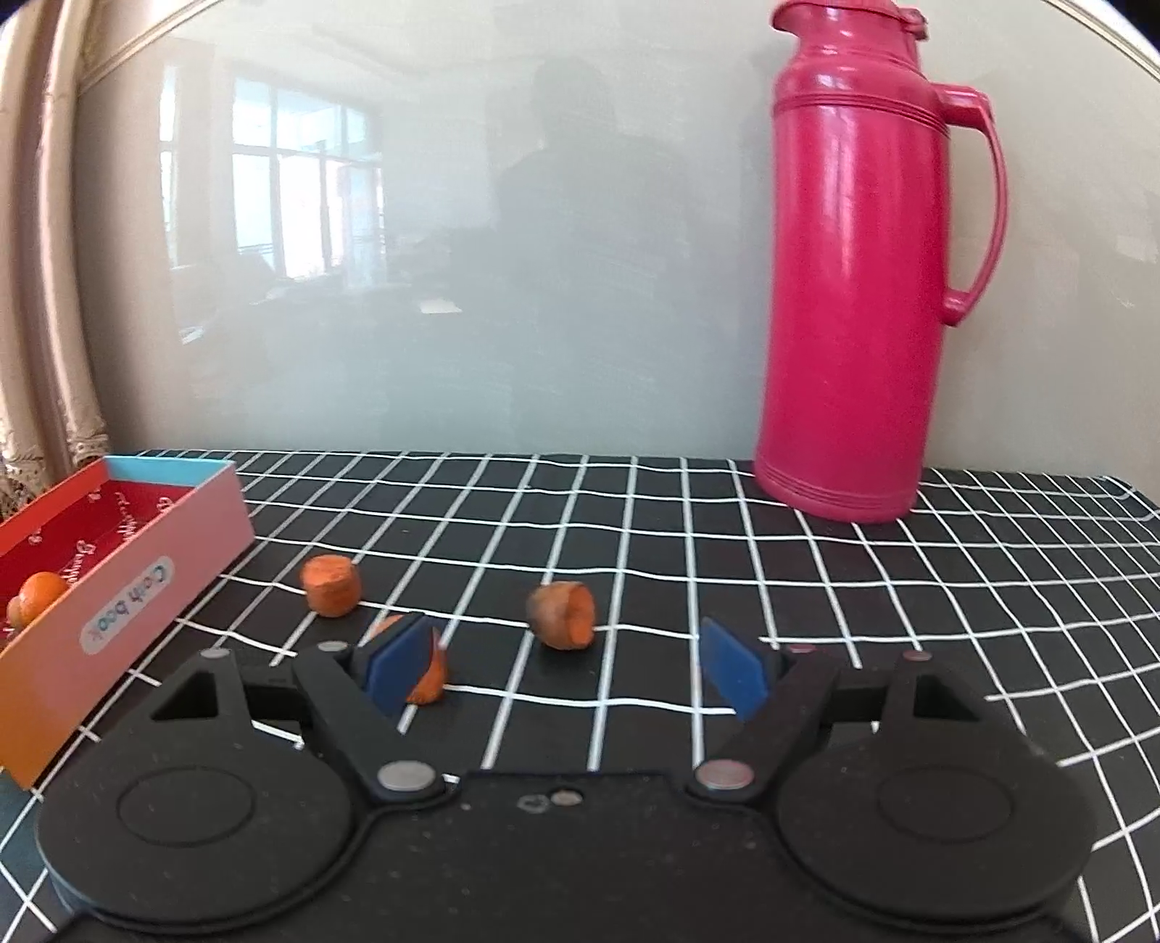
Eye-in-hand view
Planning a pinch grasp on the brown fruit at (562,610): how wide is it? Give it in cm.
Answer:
3.0 cm.
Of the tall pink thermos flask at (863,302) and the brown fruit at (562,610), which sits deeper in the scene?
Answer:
The tall pink thermos flask.
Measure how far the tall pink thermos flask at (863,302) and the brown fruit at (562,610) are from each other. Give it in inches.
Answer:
10.0 in.
